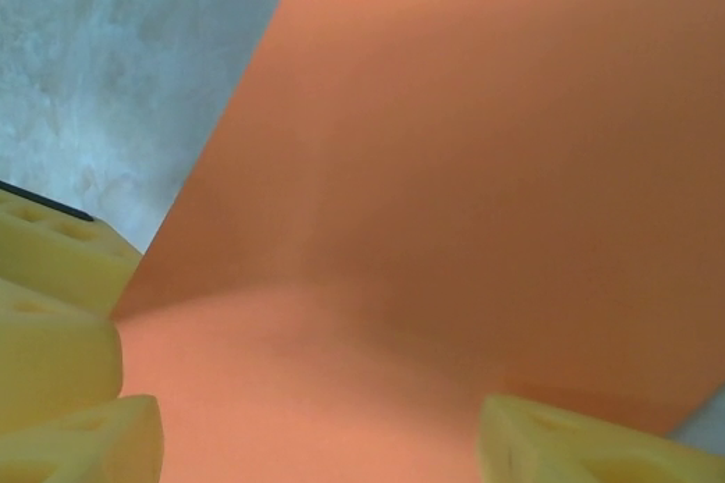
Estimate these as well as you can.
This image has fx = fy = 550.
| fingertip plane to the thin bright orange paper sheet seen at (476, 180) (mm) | 32 |
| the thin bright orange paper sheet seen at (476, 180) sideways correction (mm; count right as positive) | +31 |
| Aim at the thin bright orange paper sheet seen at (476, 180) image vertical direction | up |
